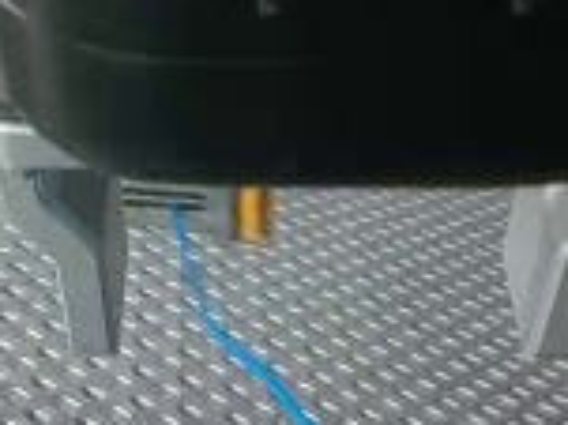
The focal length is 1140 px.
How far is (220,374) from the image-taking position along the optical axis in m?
0.49

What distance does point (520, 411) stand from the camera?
1.747ft

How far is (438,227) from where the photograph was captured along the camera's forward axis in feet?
2.22

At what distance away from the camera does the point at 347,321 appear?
558mm

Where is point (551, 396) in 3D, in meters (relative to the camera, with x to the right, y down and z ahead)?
(0.128, 0.088, 0.551)

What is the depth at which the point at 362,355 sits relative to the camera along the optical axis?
1.756 ft

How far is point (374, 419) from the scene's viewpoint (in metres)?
0.50

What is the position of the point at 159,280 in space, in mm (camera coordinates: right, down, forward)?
(-59, 32, 541)

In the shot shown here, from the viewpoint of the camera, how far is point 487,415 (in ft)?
1.71

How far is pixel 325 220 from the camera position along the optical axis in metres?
0.64

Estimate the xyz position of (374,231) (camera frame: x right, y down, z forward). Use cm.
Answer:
(5.1, 1.1, 64.9)

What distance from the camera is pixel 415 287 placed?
608 mm
